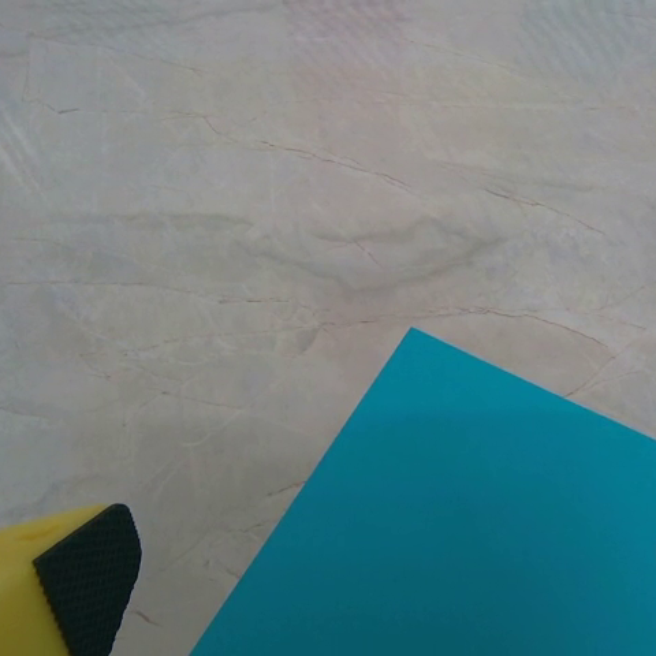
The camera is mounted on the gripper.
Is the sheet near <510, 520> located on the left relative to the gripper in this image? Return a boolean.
False
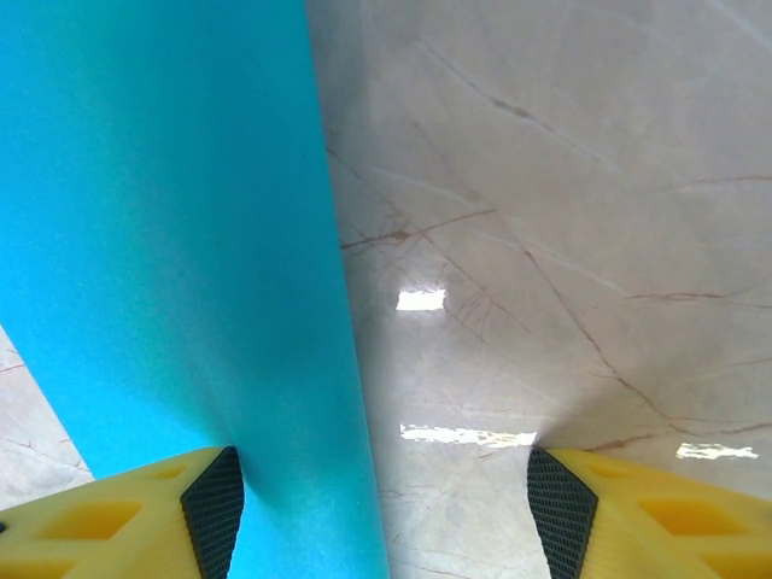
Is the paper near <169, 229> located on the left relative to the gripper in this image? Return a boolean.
True
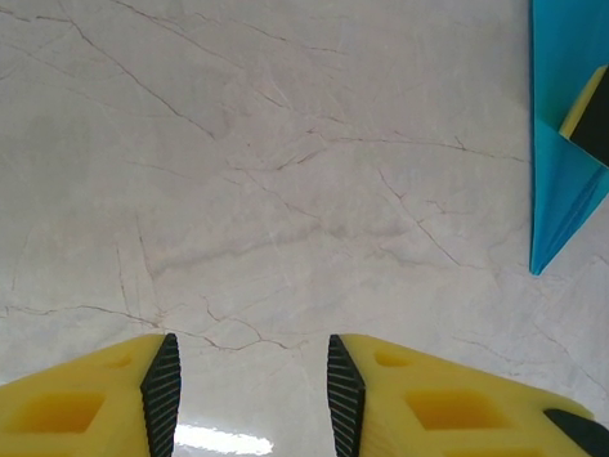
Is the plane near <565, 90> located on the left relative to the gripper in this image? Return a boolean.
False
